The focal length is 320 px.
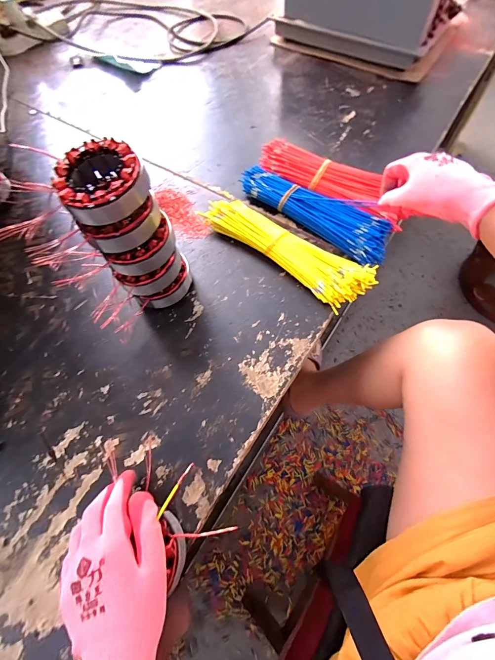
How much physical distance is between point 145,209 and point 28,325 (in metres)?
0.274

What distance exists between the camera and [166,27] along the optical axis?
77.5cm

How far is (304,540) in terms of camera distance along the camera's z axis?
0.794m

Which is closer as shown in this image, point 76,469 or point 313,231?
point 76,469

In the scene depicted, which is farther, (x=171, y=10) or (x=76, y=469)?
(x=171, y=10)

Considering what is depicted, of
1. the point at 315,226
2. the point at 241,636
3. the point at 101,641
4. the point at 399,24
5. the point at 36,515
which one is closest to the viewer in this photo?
the point at 101,641

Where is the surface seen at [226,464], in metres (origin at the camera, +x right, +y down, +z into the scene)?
(-0.023, 0.151, 0.361)

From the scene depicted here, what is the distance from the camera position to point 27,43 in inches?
28.72

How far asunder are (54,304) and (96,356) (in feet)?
0.385

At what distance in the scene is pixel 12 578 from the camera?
13.05 inches

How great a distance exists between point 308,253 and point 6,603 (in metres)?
0.518

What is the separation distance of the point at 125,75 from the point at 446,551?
1012 millimetres

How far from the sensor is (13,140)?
0.624 meters

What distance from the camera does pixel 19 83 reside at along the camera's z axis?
0.700 meters

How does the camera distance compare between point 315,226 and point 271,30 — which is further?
point 271,30

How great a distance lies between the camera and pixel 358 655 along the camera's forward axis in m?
0.322

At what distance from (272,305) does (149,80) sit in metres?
0.624

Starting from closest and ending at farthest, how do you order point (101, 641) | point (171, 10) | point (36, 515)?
point (101, 641) → point (36, 515) → point (171, 10)

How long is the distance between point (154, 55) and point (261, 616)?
129.2 cm

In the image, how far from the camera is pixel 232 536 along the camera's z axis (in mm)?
806

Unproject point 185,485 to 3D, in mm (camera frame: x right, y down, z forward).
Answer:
(-69, 173, 356)

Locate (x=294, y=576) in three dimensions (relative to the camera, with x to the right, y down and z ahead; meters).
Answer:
(0.113, 0.588, 0.762)

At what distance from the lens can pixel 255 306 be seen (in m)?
0.448
